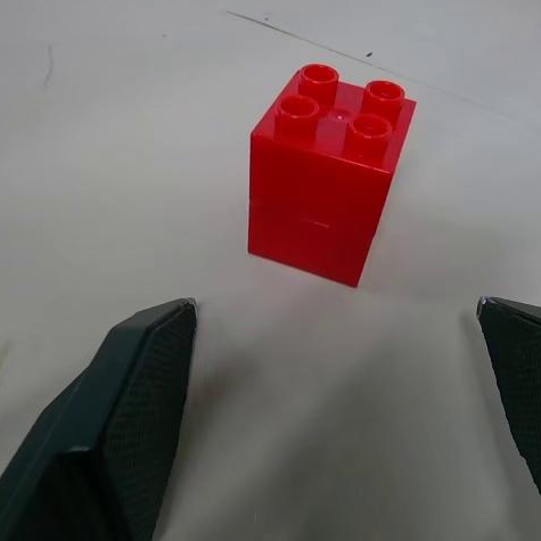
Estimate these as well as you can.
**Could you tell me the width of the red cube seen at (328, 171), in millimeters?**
30

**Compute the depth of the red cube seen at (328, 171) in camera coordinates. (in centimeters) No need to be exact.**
9

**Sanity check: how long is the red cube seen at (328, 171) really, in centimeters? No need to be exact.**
5

